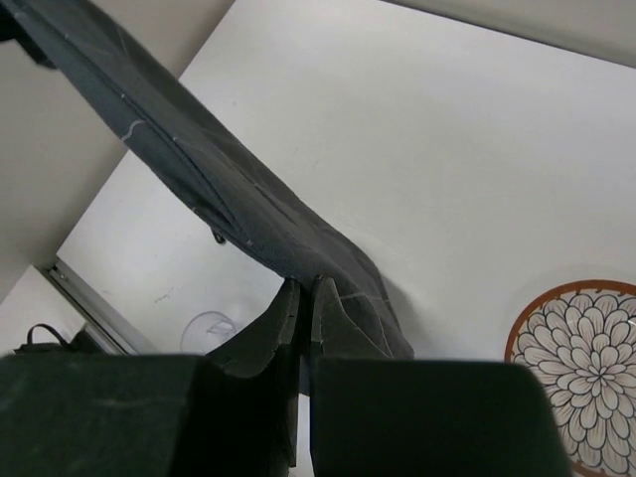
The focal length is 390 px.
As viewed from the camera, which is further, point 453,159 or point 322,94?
point 322,94

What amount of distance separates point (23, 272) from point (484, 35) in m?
0.912

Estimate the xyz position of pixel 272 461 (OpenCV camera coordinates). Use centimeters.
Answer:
(-1.0, 4.1, 7.0)

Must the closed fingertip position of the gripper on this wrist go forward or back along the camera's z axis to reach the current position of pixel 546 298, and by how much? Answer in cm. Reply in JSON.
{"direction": "forward", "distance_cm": 29.9}

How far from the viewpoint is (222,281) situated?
60.8 cm

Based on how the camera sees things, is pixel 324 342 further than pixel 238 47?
No

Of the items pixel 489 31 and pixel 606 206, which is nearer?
pixel 606 206

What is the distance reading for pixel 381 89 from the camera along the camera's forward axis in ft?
2.044

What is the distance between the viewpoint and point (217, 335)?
58.5 centimetres

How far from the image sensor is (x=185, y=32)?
75.4cm

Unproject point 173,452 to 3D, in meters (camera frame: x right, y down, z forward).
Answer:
(-0.012, 0.017, 0.030)

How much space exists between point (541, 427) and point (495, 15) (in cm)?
69.7

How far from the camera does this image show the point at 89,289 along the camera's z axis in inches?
26.82

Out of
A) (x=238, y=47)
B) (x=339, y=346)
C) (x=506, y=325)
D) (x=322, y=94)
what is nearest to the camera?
(x=339, y=346)

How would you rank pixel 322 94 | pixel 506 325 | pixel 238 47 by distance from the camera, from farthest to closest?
pixel 238 47
pixel 322 94
pixel 506 325

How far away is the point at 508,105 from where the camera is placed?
554mm

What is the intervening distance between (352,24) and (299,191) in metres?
0.321

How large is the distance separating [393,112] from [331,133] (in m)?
0.102

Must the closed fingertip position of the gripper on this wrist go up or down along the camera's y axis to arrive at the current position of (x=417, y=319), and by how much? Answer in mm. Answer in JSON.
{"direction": "down", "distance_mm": 89}

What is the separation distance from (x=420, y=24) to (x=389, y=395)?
0.722 meters

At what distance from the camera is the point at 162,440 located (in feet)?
0.096

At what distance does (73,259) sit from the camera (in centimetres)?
71.3

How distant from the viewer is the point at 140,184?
71.7cm

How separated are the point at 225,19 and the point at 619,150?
72.6cm

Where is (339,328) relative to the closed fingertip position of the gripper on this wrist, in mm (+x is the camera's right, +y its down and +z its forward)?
(9, 3, -56)

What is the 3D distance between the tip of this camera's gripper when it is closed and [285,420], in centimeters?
8.6

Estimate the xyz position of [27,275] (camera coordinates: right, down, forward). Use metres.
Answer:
(-0.563, 0.075, 0.724)
